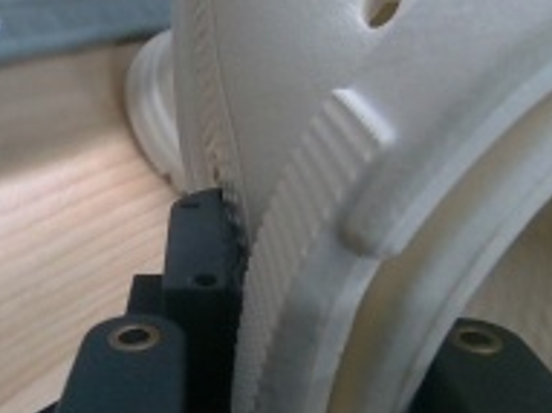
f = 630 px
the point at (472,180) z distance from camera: 68 mm
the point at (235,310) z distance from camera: 88 mm
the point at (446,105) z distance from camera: 63 mm
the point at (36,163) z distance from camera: 308 mm
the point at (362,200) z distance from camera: 64 mm
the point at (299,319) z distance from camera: 69 mm
